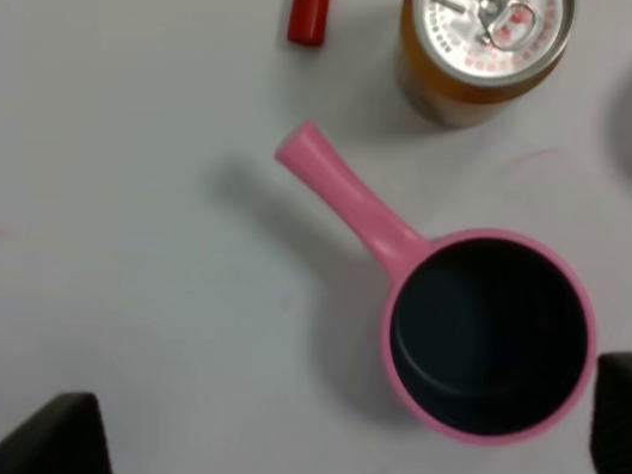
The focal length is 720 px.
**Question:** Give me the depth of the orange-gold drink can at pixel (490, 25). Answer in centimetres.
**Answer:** Around 27.7 centimetres

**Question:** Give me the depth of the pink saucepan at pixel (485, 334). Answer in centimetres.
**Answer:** Around 35.2 centimetres

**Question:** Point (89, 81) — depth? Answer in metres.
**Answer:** Around 0.386 metres

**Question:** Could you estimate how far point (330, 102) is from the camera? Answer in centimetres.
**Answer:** Around 37.1 centimetres

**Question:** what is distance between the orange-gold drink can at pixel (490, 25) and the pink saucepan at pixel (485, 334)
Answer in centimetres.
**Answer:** Around 15.0 centimetres

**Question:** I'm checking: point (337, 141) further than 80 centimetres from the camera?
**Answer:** No

